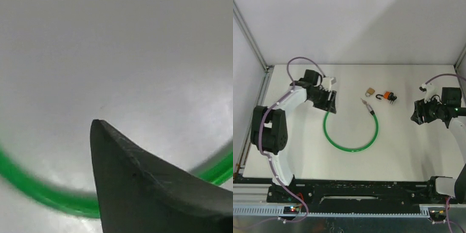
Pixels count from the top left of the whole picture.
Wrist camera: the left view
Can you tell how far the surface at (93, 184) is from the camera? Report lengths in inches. about 11 inches
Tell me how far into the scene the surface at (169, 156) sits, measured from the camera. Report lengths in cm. about 30 centimetres
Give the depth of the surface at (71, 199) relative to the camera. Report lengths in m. about 0.26 metres
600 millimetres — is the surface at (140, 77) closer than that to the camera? yes
